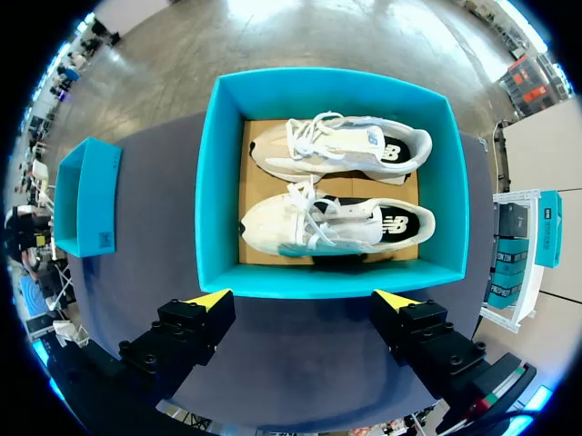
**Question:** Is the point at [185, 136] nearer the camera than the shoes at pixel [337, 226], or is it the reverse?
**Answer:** The shoes at pixel [337, 226]

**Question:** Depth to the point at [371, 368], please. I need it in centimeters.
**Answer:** 34.8 centimeters

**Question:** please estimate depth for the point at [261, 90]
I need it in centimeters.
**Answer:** 24.1 centimeters

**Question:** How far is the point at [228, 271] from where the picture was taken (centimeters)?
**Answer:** 27.9 centimeters

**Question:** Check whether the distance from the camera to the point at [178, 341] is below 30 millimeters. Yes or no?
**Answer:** No

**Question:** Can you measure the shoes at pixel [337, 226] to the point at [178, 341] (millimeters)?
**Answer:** 210 millimeters

